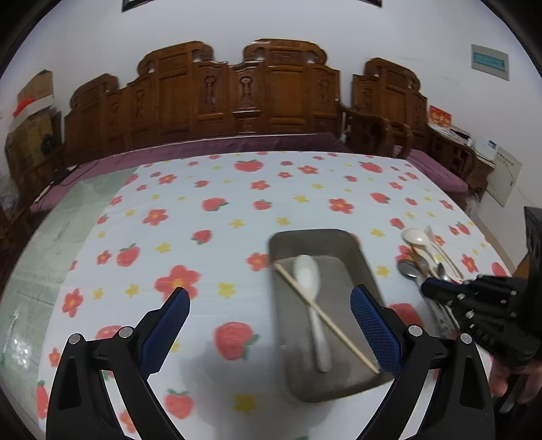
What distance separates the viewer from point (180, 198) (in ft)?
1.42

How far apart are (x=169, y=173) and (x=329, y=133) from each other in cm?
104.3

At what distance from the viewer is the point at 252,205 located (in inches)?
16.20

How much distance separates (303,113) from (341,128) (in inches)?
10.37

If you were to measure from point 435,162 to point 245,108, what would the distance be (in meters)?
1.29

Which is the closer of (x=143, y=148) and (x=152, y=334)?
(x=152, y=334)

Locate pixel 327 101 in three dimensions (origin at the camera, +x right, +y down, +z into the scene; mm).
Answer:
(360, -812, 1101)

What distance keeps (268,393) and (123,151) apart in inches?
60.97

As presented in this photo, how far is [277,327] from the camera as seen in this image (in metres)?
0.22

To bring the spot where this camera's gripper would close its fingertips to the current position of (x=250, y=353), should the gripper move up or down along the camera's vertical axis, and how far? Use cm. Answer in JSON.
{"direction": "down", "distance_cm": 10.4}

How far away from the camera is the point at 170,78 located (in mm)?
926

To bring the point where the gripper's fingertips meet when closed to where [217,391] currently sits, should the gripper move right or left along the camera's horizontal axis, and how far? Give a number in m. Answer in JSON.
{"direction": "left", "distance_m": 0.056}

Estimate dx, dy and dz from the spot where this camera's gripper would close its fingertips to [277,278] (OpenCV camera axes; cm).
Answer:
(1.0, 3.1, 15.0)

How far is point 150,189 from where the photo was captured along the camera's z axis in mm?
466

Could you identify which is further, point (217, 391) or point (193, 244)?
point (193, 244)

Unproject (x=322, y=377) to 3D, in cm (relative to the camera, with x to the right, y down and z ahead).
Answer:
(5.6, 16.0, 17.9)

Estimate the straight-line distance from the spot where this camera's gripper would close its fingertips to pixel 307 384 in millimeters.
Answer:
141

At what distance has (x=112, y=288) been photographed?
9.83 inches

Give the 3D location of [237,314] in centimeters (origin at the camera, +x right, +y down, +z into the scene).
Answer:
(-4.1, 10.5, 24.1)

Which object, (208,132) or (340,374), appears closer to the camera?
(340,374)

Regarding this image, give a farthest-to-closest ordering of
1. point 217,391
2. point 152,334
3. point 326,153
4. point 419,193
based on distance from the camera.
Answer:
point 326,153
point 419,193
point 217,391
point 152,334

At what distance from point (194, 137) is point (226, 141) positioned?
0.829ft

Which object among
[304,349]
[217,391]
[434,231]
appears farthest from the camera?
[434,231]

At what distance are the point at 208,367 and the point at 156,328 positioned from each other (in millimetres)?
162

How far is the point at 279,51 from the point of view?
3.021 feet

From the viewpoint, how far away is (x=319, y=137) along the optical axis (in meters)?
1.12

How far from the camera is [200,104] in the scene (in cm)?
104.4
